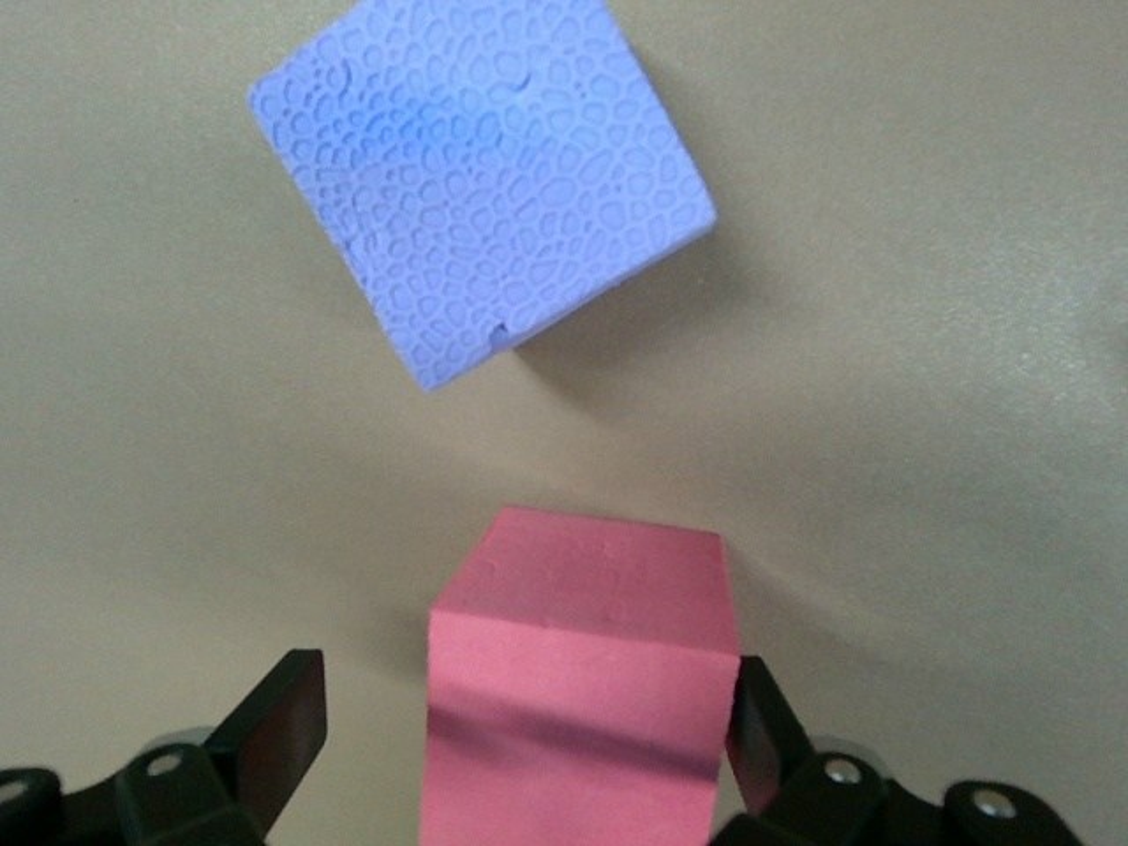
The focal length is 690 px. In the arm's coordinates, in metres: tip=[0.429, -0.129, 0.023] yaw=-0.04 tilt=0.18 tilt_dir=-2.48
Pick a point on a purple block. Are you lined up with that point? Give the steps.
Purple block: pixel (483, 150)
Going straight down, the gripper lands at: (526, 688)
Error right in the picture ≈ 0.002 m
Error up in the picture ≈ 0.116 m
Picture right, in the arm's axes = (cos(yaw), sin(yaw)) = (cos(-0.04), sin(-0.04)) = (0.999, -0.040)
Picture up, in the arm's axes = (-sin(yaw), cos(yaw)) = (0.040, 0.999)
Move = error right × picture right + error up × picture up = 0.002 × (0.999, -0.040) + 0.116 × (0.040, 0.999) = (0.007, 0.116) m
Goal = tip + move = (0.429, -0.129) + (0.007, 0.116) = (0.436, -0.013) m
Length of the move = √(0.007² + 0.116²) = 0.116 m
Lined up (within 0.02 m)? 0.116 ≥ 0.02, so no
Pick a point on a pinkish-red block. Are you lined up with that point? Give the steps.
Pinkish-red block: pixel (586, 660)
Going straight down, the gripper lands at: (526, 688)
Error right in the picture ≈ 0.018 m
Error up in the picture ≈ 0.026 m
Picture right, in the arm's axes = (cos(yaw), sin(yaw)) = (cos(-0.04), sin(-0.04)) = (0.999, -0.040)
Picture up, in the arm's axes = (-sin(yaw), cos(yaw)) = (0.040, 0.999)
Move = error right × picture right + error up × picture up = 0.018 × (0.999, -0.040) + 0.026 × (0.040, 0.999) = (0.019, 0.025) m
Goal = tip + move = (0.429, -0.129) + (0.019, 0.025) = (0.448, -0.104) m
Length of the move = √(0.019² + 0.025²) = 0.031 m
Lined up (within 0.02 m)? 0.031 ≥ 0.02, so no
